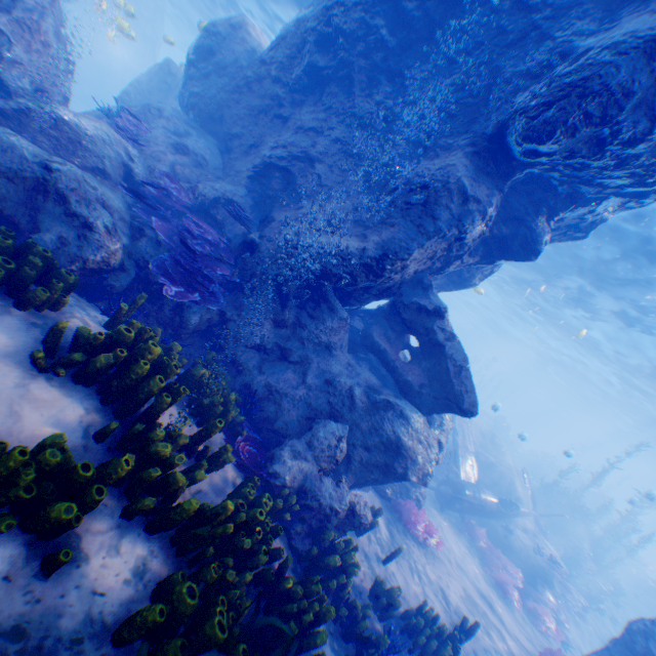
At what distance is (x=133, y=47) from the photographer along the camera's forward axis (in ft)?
104

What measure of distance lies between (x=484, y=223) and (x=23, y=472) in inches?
316

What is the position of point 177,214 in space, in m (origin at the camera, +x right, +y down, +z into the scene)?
(-3.84, -2.90, 8.39)

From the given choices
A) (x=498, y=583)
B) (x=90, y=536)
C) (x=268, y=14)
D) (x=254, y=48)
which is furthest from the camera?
(x=268, y=14)

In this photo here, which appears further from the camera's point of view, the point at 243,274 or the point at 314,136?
the point at 314,136

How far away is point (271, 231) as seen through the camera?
300 inches

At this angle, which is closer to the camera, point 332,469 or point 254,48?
point 332,469

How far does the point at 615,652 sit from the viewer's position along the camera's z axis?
865cm

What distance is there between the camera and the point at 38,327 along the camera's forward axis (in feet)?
12.3

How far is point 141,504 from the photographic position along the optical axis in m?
3.02

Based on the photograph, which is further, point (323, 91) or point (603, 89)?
point (323, 91)

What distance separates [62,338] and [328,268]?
444 centimetres

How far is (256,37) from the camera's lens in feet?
35.9

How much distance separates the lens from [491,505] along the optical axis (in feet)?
50.7

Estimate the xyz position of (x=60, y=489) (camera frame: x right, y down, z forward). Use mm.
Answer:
(-2175, 1315, 2672)

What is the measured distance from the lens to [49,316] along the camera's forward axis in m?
4.02

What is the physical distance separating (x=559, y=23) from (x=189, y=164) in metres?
9.13

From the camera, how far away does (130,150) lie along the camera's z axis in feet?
25.2

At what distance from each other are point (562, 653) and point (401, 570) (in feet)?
19.7

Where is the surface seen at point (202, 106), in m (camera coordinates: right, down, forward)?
(-4.02, -7.11, 10.51)

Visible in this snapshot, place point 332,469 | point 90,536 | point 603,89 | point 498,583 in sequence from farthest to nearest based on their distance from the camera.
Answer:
point 498,583 → point 332,469 → point 603,89 → point 90,536

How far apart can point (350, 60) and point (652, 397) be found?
33573mm

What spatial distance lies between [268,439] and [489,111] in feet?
25.9
